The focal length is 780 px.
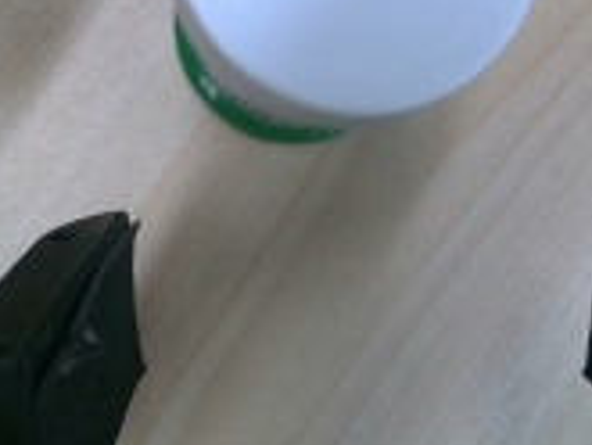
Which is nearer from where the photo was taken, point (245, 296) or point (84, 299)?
point (84, 299)

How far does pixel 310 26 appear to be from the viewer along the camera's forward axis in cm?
7.7

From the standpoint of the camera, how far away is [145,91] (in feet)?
0.428

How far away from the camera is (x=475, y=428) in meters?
0.143

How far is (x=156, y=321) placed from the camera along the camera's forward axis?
0.435ft

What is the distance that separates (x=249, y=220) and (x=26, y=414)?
0.071 meters

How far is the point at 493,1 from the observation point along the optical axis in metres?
0.079

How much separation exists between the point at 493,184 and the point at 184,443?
0.234ft

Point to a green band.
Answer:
(220, 98)

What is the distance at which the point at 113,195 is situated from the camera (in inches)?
5.13

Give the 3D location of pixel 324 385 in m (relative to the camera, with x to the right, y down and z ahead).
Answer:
(0.005, 0.029, 0.138)

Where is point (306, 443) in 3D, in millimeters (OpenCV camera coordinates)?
(2, 39, 138)

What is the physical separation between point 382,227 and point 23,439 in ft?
0.272

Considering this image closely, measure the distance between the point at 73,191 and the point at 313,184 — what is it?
0.133ft

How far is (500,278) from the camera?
143 millimetres

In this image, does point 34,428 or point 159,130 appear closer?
point 34,428

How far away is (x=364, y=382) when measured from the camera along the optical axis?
139mm

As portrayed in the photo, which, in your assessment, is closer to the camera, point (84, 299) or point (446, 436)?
point (84, 299)
